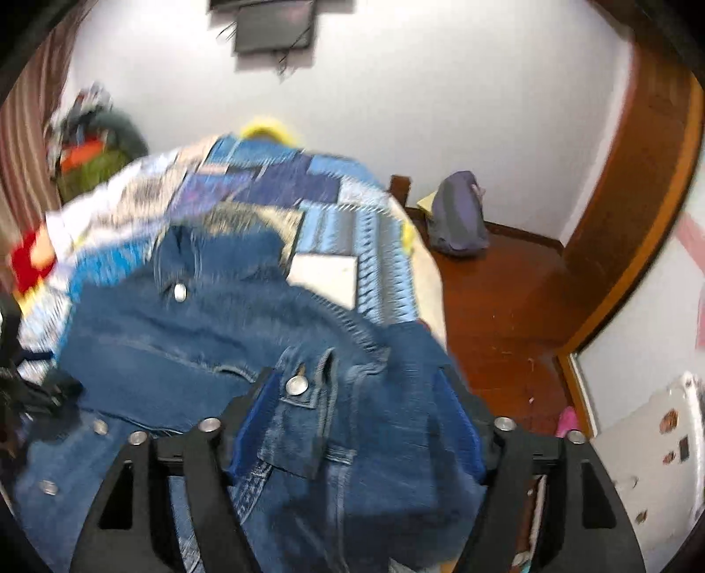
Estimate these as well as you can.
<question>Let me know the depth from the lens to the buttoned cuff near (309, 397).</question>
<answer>Seen from the camera, the buttoned cuff near (309, 397) lies at a depth of 0.21 m.</answer>
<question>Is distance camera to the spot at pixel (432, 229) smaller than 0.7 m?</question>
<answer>no</answer>
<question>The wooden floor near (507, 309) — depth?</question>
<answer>The distance from the camera to the wooden floor near (507, 309) is 1.19 m.</answer>
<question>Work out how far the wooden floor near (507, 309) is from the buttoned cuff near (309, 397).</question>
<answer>The estimated distance from the buttoned cuff near (309, 397) to the wooden floor near (507, 309) is 1.25 m.</answer>
